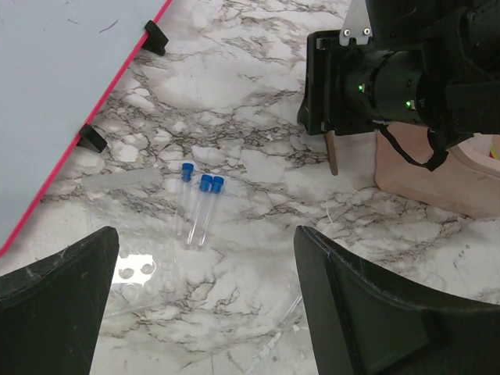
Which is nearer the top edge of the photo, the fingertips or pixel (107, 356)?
the fingertips
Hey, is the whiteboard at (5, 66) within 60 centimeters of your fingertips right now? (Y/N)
Y
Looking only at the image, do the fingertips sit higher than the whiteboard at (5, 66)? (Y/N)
N
